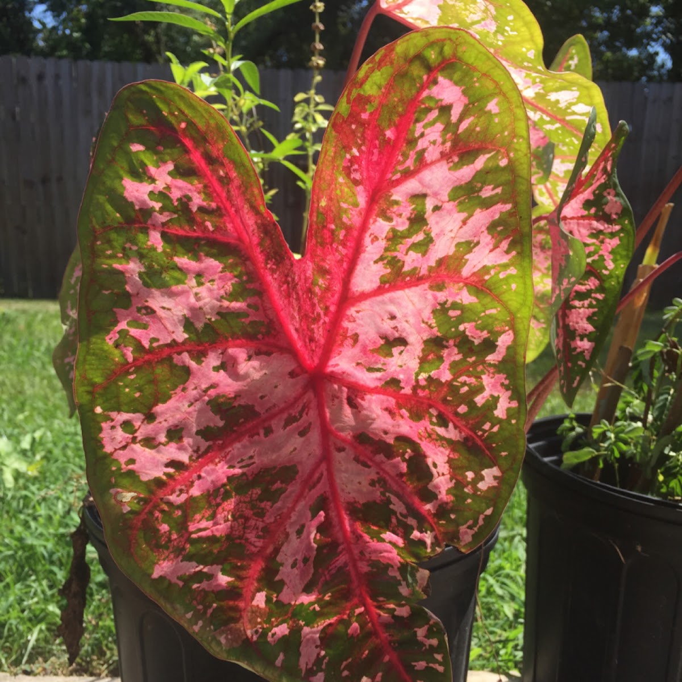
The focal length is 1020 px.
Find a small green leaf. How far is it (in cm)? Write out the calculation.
Location: (171, 20)
Endpoints: (109, 20), (218, 33)
Size in pixels = √((218 − 109)² + (33 − 20)²) = 110 px
Physical size ≈ 8.0 cm
Distance from the camera = focal length × physical size / size in pixels = 1020 × 8.0 / 110 = 74.2 cm
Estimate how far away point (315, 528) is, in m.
0.630
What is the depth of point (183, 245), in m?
0.584
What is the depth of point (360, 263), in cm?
59.9
